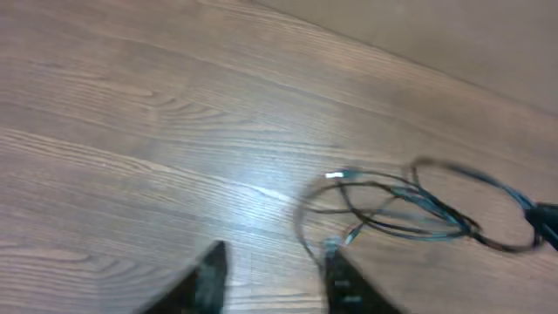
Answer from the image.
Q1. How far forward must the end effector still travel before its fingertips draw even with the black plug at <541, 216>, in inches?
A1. 5.4 inches from the fingertips.

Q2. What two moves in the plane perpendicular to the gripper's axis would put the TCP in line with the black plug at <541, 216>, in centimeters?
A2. You'd move 24.1 centimeters to the right and 9.0 centimeters down.

